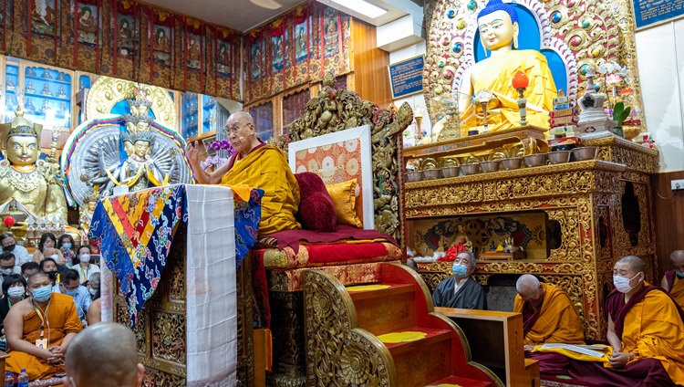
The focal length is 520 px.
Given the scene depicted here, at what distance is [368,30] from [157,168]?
226 inches

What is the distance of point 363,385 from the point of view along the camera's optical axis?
2701 millimetres

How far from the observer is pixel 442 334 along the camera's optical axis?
3104 millimetres

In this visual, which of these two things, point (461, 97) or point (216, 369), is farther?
point (461, 97)

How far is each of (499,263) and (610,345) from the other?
4.18ft

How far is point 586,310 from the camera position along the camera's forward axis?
14.8 feet

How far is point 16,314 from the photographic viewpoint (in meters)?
4.09

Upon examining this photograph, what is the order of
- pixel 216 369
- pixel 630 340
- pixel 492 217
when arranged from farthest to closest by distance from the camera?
1. pixel 492 217
2. pixel 630 340
3. pixel 216 369

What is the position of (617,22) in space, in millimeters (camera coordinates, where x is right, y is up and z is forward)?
(3147, 1951, 5988)

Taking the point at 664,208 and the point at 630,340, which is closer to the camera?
the point at 630,340

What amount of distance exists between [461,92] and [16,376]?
5.62 m

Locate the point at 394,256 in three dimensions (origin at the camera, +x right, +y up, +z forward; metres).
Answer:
(0.38, -0.46, 3.82)

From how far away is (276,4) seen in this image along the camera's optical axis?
29.2ft

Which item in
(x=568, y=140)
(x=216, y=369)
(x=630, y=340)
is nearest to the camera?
(x=216, y=369)

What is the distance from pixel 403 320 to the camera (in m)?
3.32

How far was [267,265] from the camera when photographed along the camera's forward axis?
312 cm

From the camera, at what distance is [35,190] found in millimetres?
9125

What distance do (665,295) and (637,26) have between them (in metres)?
3.48

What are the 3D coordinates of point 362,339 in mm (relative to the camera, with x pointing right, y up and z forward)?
(106, -751, 2711)

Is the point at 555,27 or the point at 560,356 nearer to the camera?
the point at 560,356

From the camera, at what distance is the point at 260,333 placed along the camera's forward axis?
305 cm

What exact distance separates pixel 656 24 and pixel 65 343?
21.7 feet

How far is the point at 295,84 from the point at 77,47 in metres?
3.31
